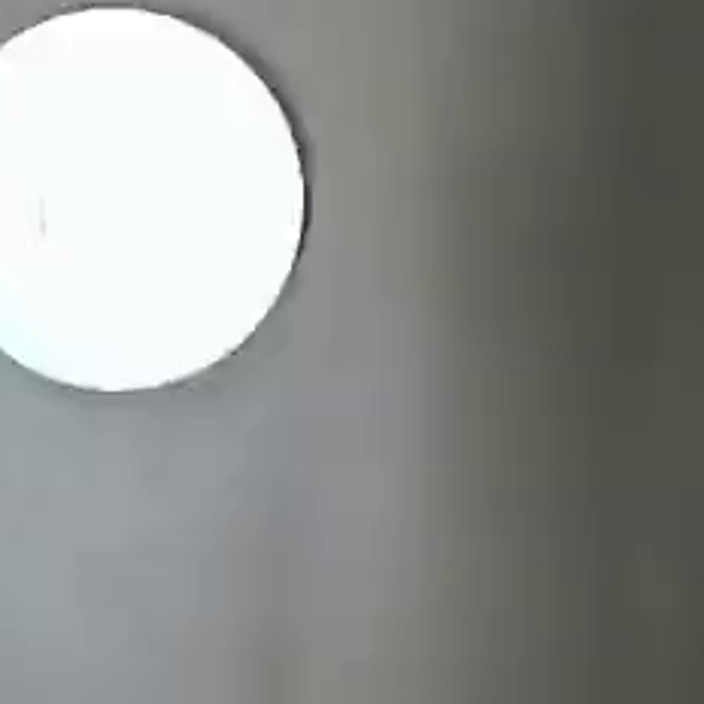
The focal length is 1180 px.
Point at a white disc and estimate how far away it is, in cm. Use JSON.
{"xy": [113, 171], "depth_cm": 59.0}
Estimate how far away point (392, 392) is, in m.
0.604
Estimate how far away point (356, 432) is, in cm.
60.8
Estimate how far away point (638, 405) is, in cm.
59.9
